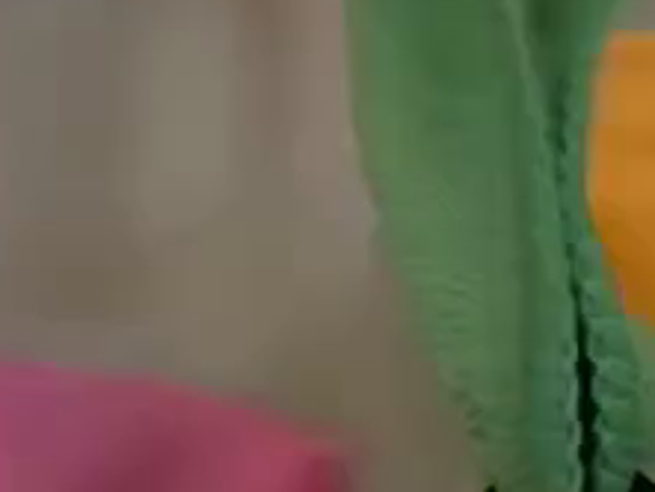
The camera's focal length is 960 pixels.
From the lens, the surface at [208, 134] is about 42 centimeters away.
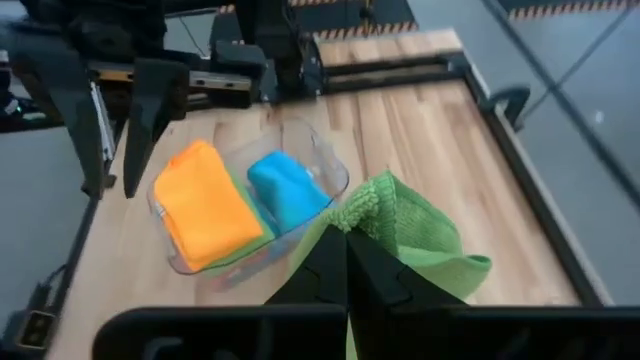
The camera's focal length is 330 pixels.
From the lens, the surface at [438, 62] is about 71 centimeters away.
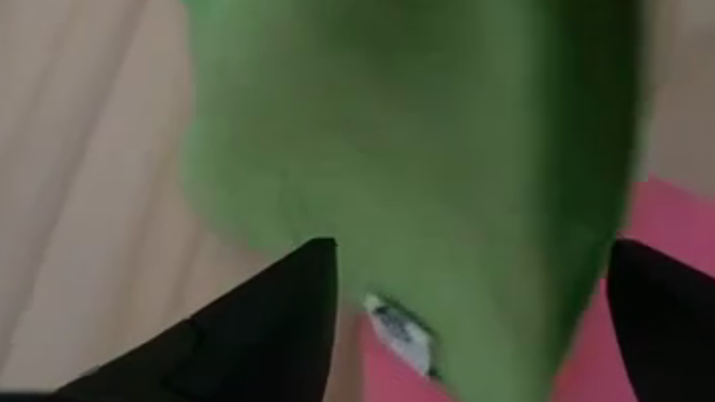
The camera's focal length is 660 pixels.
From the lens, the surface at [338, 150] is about 22 centimeters away.
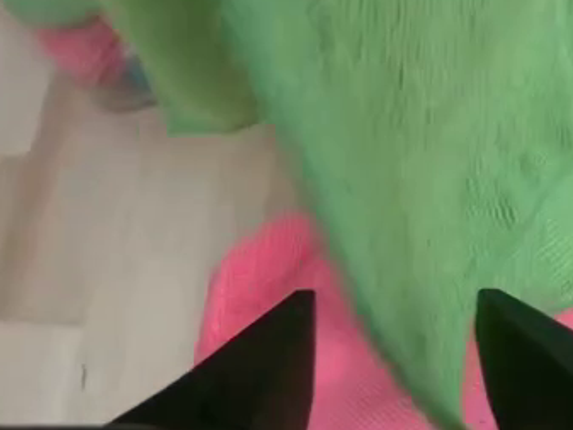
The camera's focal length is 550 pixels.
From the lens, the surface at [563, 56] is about 21 centimeters away.
